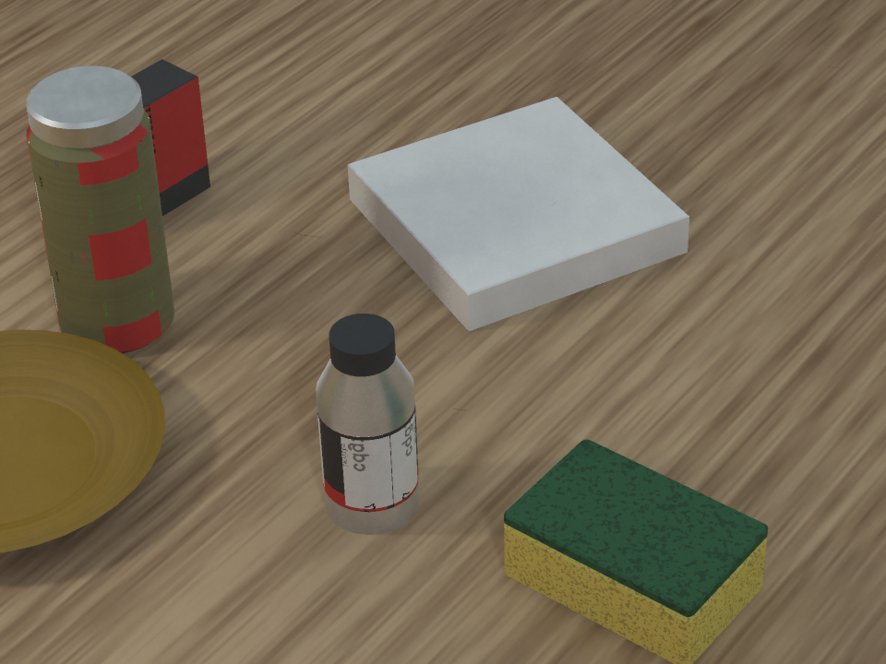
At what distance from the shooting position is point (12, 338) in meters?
1.135

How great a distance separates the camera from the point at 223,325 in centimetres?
116.8

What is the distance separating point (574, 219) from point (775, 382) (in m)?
0.150

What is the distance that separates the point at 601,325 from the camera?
1.160m

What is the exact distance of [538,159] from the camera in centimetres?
123.8

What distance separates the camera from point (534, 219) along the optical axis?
1.193m

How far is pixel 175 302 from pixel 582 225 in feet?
0.738

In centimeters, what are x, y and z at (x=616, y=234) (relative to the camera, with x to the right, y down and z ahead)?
(9.4, -5.3, 117.9)

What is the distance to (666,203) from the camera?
3.940ft

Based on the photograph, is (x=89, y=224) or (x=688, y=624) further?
(x=89, y=224)

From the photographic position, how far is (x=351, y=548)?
103.3cm

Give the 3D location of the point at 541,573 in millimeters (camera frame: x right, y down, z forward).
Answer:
(45, 110, 996)

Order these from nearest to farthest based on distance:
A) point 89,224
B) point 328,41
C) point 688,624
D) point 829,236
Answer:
point 688,624 < point 89,224 < point 829,236 < point 328,41

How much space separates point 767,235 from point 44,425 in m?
0.413

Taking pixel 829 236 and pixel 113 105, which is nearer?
pixel 113 105

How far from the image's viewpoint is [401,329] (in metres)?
1.161

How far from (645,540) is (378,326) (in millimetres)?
155

